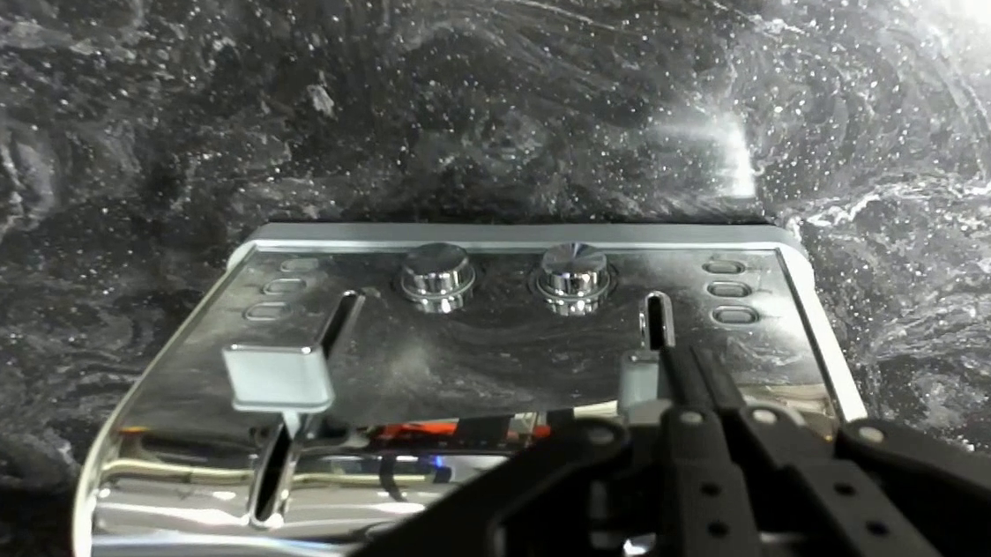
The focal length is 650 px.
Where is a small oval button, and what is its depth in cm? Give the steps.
Position in the image: (734, 315)
Edge pixels: (712, 315), (758, 315)
Size in pixels = 758 - 712 = 46 px
Real size ≈ 1.8 cm
Depth = focal length × real size / size in pixels = 650 × 1.8 / 46 = 25.4 cm
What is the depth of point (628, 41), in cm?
26.5
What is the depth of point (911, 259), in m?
0.320
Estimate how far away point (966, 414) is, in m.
0.375
